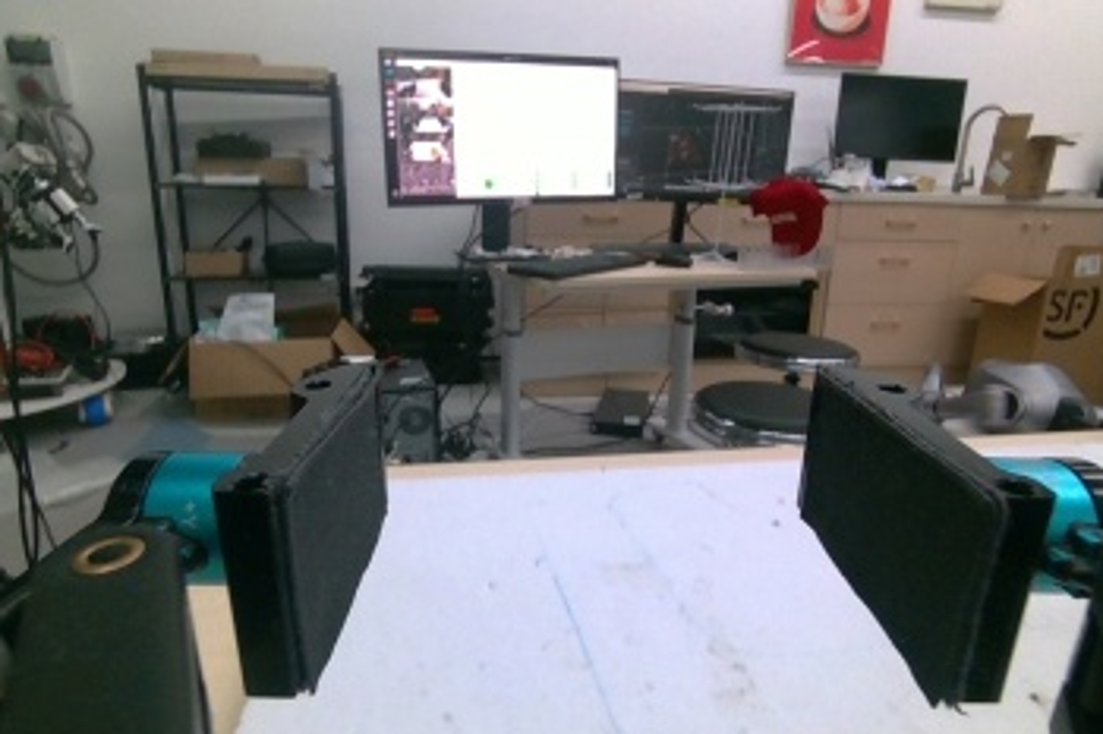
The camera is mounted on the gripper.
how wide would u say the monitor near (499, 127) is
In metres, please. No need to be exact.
0.35
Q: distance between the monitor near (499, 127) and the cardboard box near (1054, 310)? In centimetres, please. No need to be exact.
233
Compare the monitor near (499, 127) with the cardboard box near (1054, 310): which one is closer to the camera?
monitor
